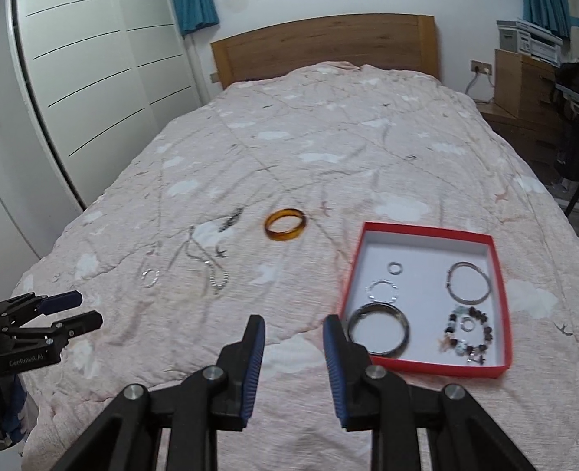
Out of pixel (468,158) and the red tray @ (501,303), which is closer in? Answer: The red tray @ (501,303)
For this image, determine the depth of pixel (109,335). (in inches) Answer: Approximately 14.2 inches
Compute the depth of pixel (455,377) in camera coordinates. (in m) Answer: Approximately 0.215 metres
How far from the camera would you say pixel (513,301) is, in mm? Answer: Approximately 253 millimetres
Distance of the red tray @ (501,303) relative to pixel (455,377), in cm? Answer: Approximately 11.2 centimetres
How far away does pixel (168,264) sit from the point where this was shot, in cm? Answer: Approximately 44.9 centimetres
